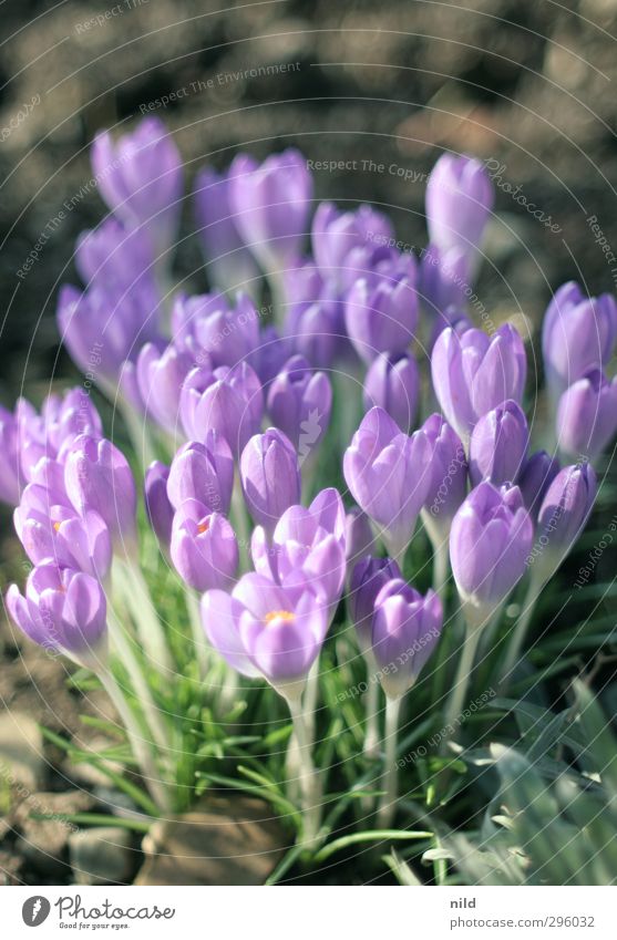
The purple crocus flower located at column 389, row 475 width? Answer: Approx. 21 mm
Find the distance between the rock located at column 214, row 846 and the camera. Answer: Approx. 454 mm
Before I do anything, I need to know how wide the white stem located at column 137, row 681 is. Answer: Approx. 4 mm
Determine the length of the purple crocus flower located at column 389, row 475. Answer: Approx. 37 mm
